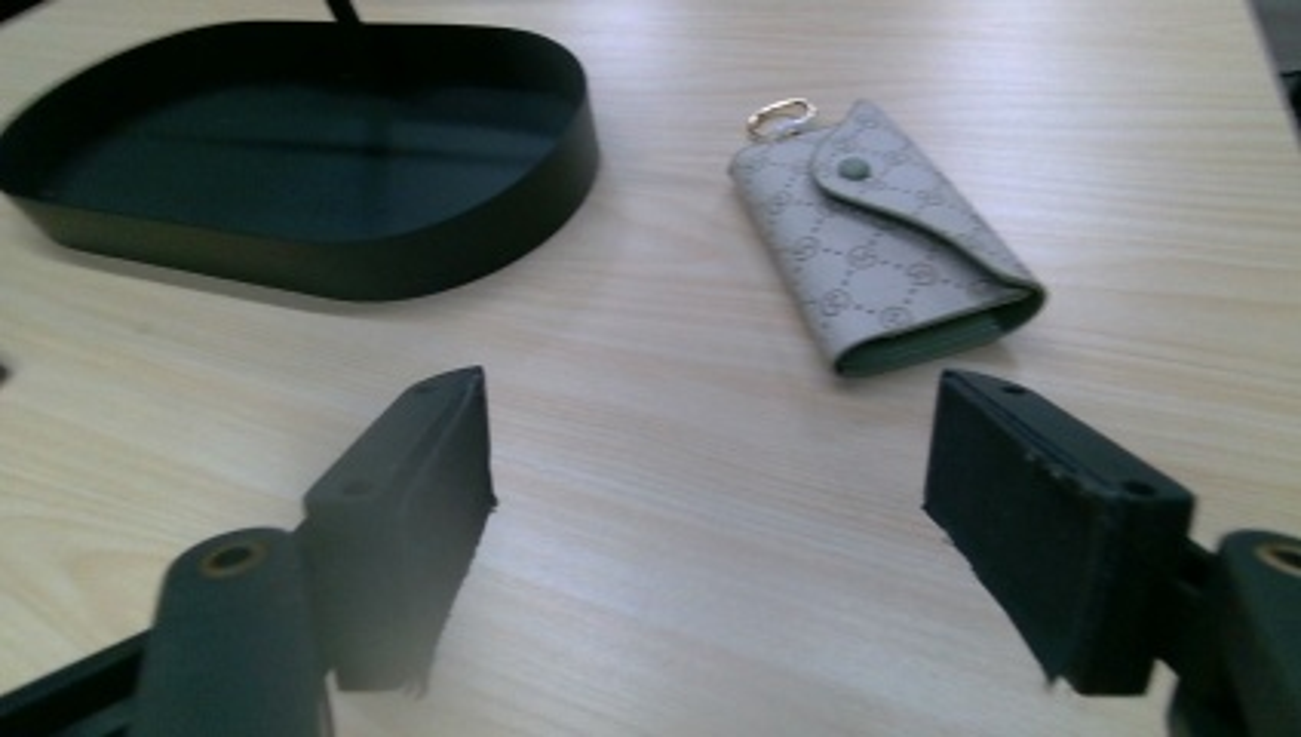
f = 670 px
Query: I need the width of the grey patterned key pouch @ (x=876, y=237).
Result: 6.3 cm
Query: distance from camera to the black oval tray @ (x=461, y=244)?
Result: 23.6 cm
